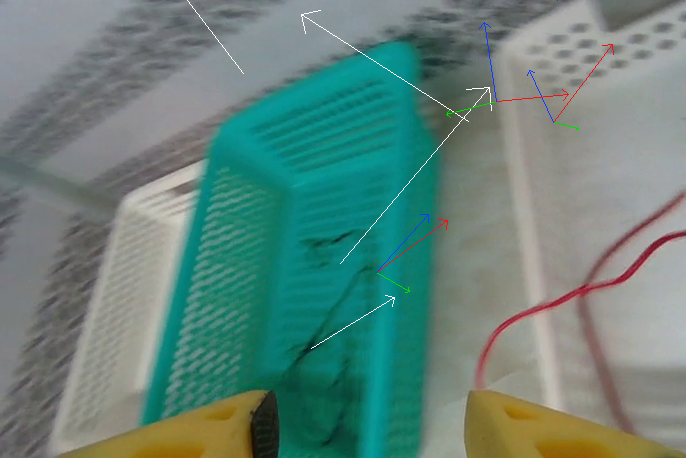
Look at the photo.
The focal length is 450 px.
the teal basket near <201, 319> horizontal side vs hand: left
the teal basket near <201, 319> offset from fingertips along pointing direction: 29.5 cm
